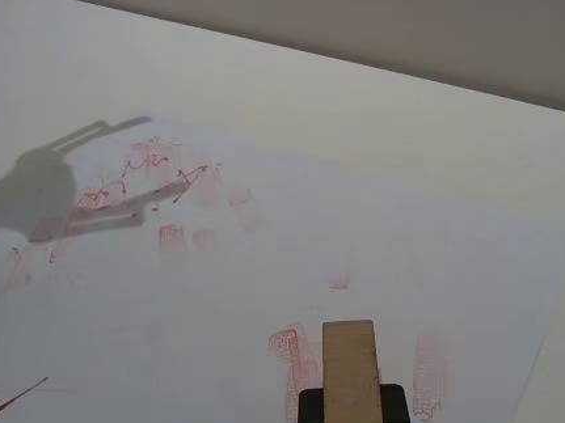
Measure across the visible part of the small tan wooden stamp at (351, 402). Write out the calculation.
Physical span ~ 1.8 cm
Endpoints: (323, 404), (381, 401)
Span in pixels = sqrt((381 - 323)**2 + (404 - 401)**2) = 58 px
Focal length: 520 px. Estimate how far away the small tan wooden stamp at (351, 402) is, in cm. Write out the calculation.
Distance from the camera = focal length * physical span / span in pixels = 520 * 1.8 / 58 = 16.1 cm
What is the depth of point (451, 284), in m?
0.235
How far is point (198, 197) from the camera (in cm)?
28.1
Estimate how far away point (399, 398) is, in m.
0.162
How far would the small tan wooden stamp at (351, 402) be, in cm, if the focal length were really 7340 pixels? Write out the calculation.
Distance from the camera = focal length * physical span / span in pixels = 7340 * 1.8 / 58 = 227.8 cm
